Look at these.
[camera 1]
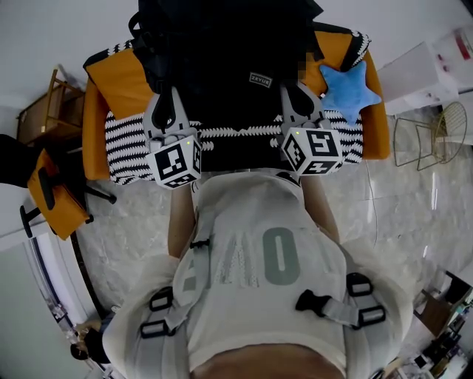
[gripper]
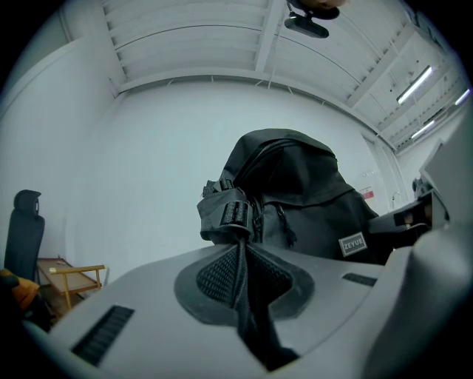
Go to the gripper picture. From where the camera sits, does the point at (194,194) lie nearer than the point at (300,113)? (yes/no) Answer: Yes.
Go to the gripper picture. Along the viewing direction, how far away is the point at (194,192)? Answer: That's 628 mm.
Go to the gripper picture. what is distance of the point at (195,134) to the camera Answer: That's 771 mm.
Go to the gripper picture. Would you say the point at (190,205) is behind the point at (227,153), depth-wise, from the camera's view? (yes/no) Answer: No.
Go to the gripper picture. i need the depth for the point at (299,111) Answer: I'd estimate 1109 mm.
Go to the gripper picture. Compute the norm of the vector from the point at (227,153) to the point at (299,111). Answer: Around 1136 mm.
